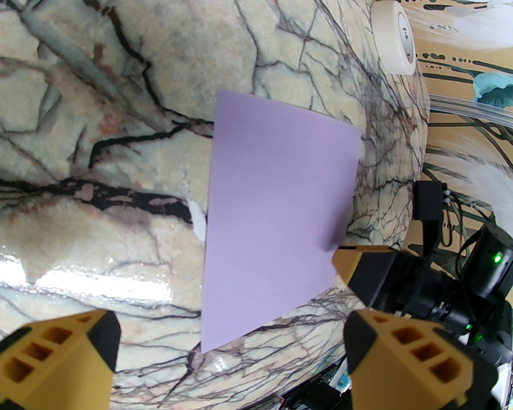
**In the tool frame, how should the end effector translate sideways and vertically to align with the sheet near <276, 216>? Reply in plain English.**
Shift 4.4 cm right and 2.4 cm down.

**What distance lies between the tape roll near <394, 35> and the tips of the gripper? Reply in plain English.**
The tape roll near <394, 35> is 35.7 cm away.

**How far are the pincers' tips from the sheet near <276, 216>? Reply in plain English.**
I'd put it at 12.2 cm.

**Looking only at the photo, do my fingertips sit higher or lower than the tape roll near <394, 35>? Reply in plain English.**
In the photo, the fingertips appear lower than the tape roll near <394, 35>.

